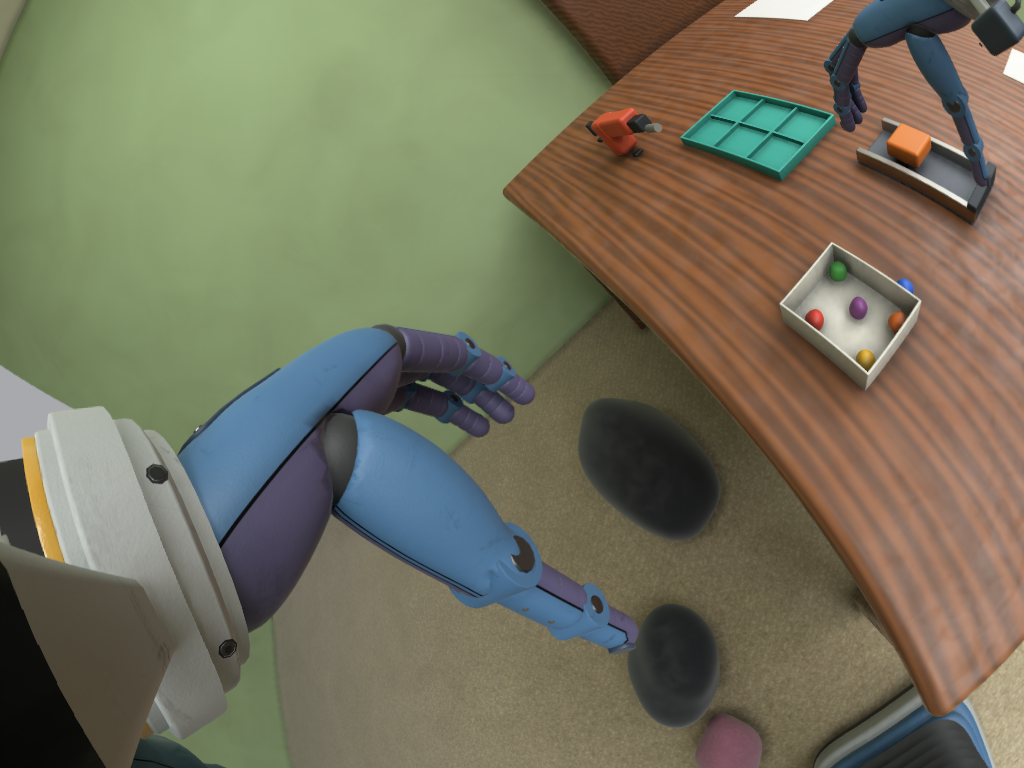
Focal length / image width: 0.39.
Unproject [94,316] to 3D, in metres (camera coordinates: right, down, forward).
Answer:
(-1.583, -0.256, 0.881)

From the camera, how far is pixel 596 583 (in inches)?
46.76

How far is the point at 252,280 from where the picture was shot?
1107 millimetres

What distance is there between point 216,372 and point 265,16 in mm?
1269

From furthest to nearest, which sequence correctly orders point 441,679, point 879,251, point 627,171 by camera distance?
point 441,679, point 627,171, point 879,251

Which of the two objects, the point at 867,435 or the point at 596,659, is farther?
the point at 596,659

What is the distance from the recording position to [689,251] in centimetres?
51.8

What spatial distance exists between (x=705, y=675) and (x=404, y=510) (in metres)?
1.032

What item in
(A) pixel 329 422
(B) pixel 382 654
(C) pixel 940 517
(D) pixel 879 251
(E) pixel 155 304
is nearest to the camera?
(A) pixel 329 422

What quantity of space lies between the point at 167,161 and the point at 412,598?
2.092 meters

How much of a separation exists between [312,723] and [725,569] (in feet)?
9.867

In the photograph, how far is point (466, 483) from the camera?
95 mm

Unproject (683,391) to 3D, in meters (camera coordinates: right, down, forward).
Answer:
(0.585, 0.026, 1.265)

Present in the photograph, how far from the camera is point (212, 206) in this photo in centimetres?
89.8

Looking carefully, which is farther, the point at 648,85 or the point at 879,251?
the point at 648,85

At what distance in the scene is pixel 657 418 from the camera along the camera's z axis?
1.117m

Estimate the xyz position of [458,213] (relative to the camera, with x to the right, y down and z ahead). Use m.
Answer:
(-0.177, -0.565, 1.220)

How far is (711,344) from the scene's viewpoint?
0.444m

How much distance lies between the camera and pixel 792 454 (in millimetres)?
330

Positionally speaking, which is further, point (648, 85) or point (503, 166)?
point (503, 166)

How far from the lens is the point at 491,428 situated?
1853 millimetres

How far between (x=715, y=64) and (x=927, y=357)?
0.825 meters

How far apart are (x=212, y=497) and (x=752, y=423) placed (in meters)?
0.451
